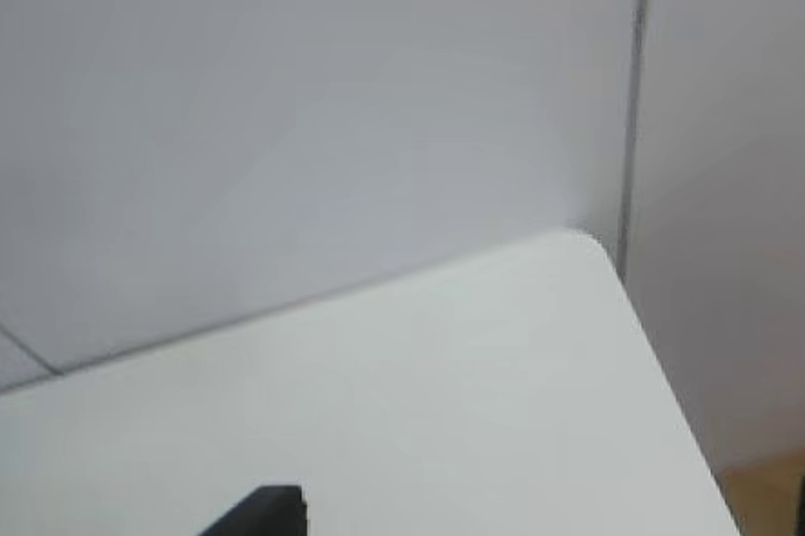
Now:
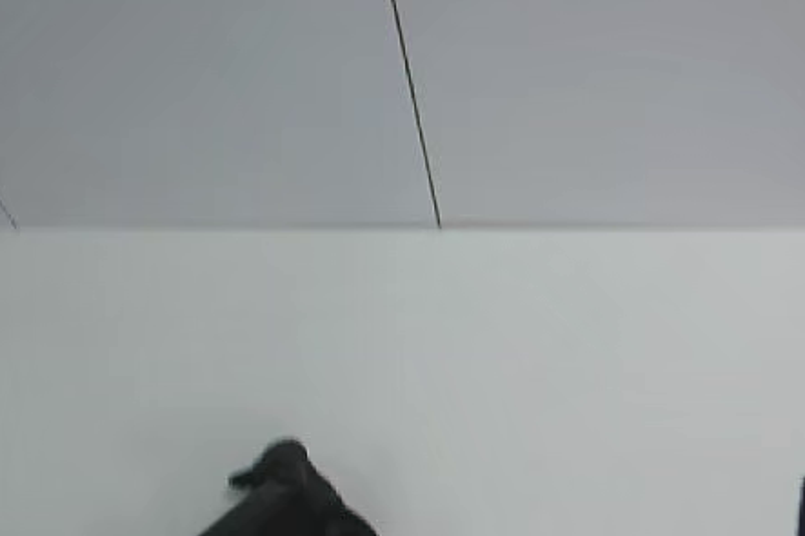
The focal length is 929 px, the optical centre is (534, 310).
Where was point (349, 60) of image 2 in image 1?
out of view
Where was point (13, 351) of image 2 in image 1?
out of view
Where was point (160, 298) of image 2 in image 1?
out of view
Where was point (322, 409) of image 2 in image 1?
out of view
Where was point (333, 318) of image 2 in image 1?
out of view
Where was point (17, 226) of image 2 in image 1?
out of view
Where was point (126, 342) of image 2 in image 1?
out of view
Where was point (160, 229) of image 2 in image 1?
out of view
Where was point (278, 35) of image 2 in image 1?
out of view
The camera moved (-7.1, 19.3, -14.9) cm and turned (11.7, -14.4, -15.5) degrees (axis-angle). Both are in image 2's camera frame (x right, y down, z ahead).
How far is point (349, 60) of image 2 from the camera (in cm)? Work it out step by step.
In image 1: out of view, so can't triangulate
Estimated depth ≈ 63.2 cm
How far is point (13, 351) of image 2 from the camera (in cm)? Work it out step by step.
In image 1: out of view, so can't triangulate
Estimated depth ≈ 68.0 cm
